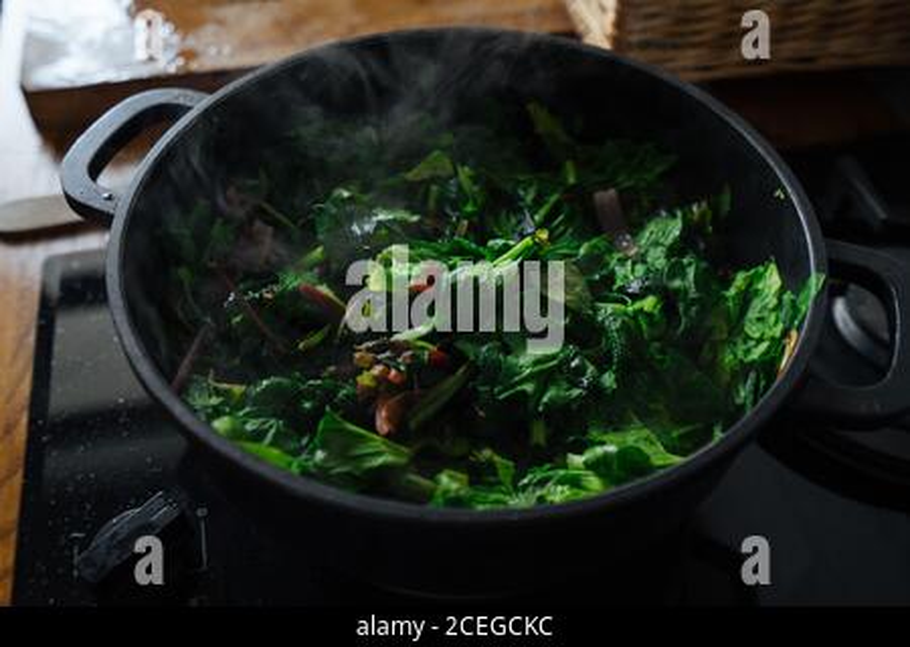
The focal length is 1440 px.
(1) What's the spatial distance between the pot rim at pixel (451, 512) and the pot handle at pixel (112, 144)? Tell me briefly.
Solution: Around 0.252 m, point to point.
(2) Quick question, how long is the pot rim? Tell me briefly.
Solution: close to 0.258 m
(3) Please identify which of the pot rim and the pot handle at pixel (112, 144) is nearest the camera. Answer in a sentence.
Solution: The pot rim is closest.
